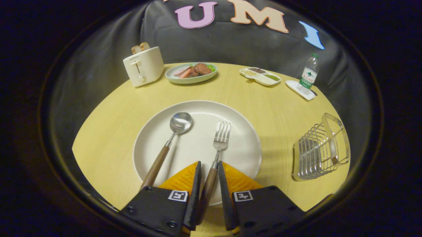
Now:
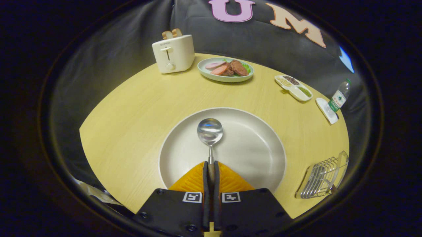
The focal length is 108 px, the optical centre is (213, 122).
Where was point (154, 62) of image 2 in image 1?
[128, 77]
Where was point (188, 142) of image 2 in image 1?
[160, 138]
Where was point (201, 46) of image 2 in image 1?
[169, 56]
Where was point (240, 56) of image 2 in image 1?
[206, 59]
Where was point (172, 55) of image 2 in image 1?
[141, 68]
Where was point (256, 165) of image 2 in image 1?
[229, 149]
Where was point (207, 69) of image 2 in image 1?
[175, 75]
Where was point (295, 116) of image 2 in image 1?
[265, 99]
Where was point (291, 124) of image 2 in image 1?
[261, 107]
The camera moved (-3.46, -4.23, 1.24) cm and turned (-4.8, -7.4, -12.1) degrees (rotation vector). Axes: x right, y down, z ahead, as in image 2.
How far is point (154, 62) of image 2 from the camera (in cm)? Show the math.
Match in image 1: (128, 77)
Lens distortion: too large to triangulate
Depth by eye ~ 66.0 cm
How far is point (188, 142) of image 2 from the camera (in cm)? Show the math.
Match in image 1: (160, 138)
Lens distortion: too large to triangulate
Depth by eye ~ 19.1 cm
